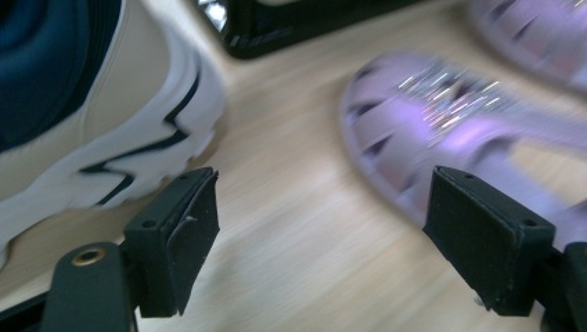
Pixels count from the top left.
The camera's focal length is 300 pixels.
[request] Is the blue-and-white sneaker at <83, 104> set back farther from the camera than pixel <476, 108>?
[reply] no
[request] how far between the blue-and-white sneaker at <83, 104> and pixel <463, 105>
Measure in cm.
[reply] About 13.8 cm apart.
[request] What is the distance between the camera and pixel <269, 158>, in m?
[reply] Its depth is about 0.153 m.
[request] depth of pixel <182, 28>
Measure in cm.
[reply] Estimated at 19.0 cm.
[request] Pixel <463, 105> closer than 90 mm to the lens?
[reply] no
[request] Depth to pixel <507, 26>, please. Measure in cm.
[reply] Its depth is about 19.3 cm.
